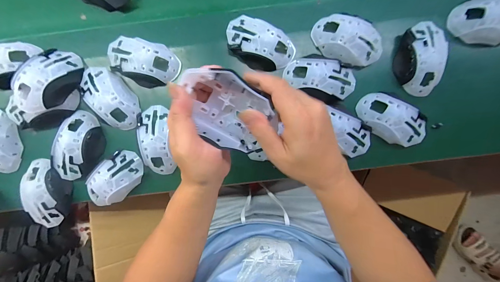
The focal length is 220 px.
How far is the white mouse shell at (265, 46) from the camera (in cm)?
37.1
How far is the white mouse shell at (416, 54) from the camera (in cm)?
36.8
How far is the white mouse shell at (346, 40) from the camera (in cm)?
37.2
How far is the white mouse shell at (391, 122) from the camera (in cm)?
37.1
